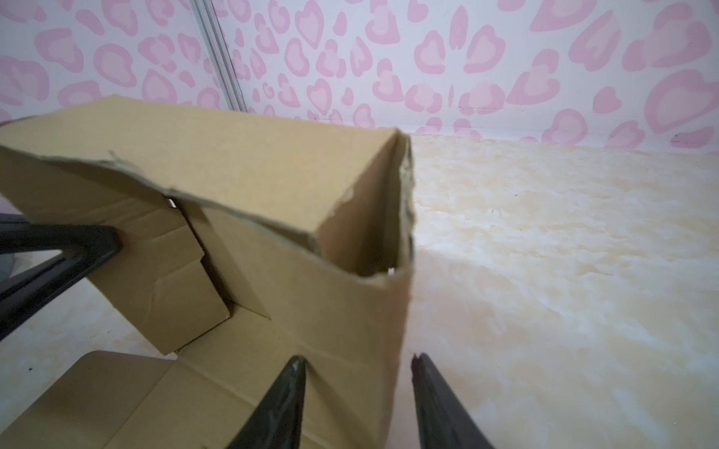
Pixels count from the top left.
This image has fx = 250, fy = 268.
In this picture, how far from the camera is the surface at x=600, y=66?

36.3 cm

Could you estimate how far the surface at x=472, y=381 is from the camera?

16.7 cm

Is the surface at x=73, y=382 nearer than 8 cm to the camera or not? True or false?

false

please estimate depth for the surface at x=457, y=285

22.5 cm

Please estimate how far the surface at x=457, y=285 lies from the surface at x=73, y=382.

29.7 cm

